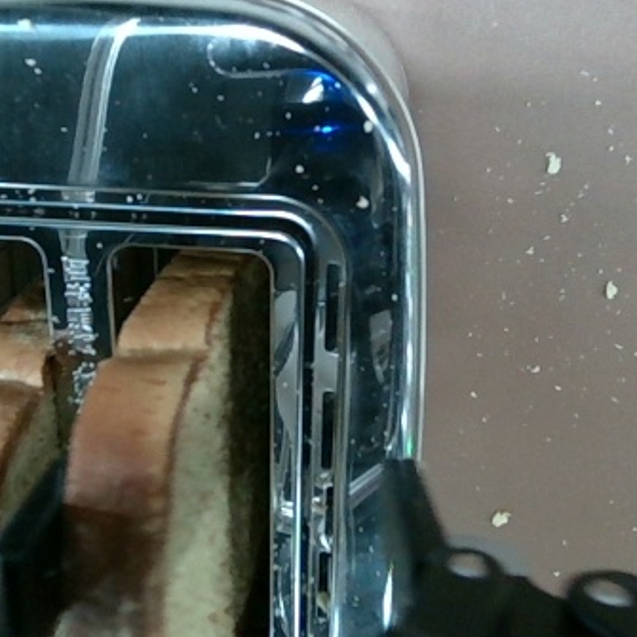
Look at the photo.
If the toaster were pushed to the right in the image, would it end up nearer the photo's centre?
yes
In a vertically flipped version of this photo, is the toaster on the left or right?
left
